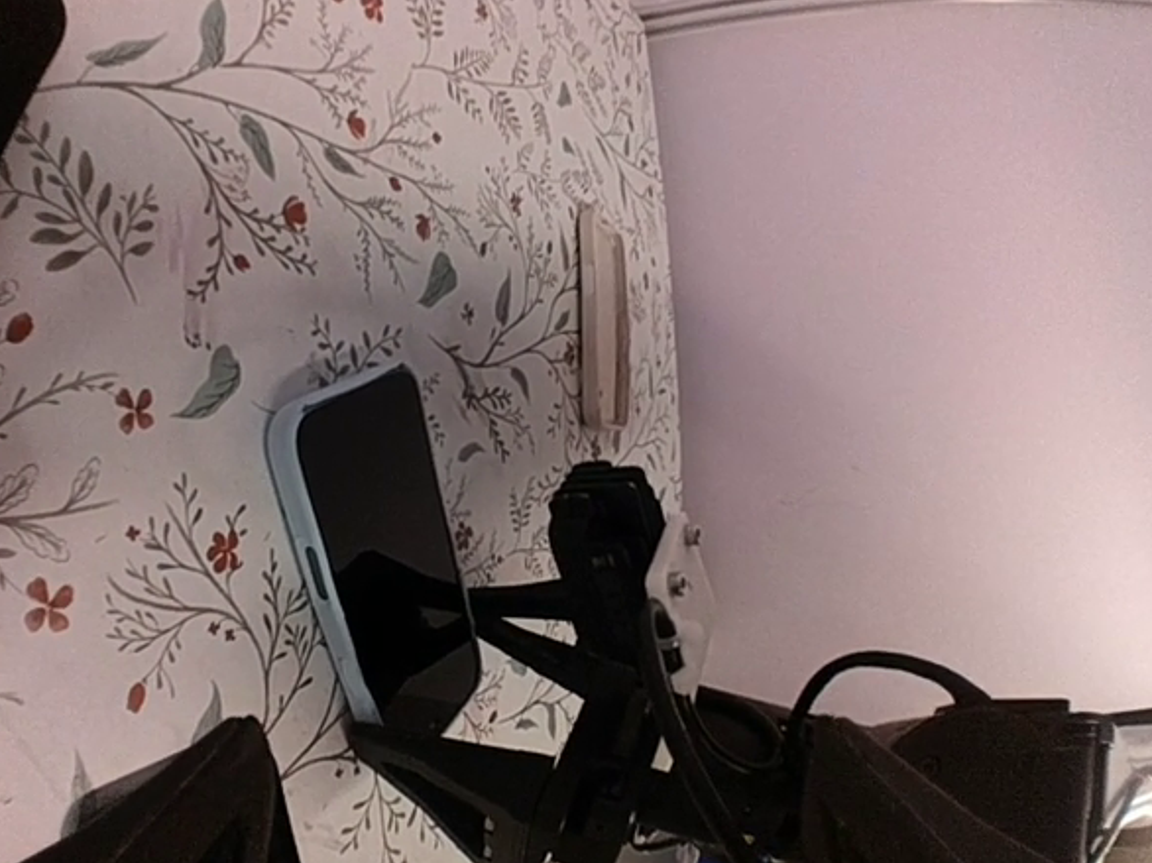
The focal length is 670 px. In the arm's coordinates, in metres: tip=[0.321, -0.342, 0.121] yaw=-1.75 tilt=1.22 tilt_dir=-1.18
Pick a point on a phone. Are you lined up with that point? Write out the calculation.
Phone: pixel (346, 447)
Where the gripper would land, going straight down: (112, 645)
Error right in the picture ≈ 0.083 m
Error up in the picture ≈ 0.055 m
Picture right, in the arm's axes = (cos(yaw), sin(yaw)) = (cos(-1.75), sin(-1.75)) = (-0.178, -0.984)
Picture up, in the arm's axes = (-sin(yaw), cos(yaw)) = (0.984, -0.178)
Move = error right · picture right + error up · picture up = 0.083 · (-0.178, -0.984) + 0.055 · (0.984, -0.178) = (0.039, -0.091) m
Goal = tip + move = (0.321, -0.342) + (0.039, -0.091) = (0.360, -0.433) m
Distance to move = √(0.039² + (-0.091)²) = 0.099 m
Lined up (within 0.02 m)? 0.099 ≥ 0.02, so no
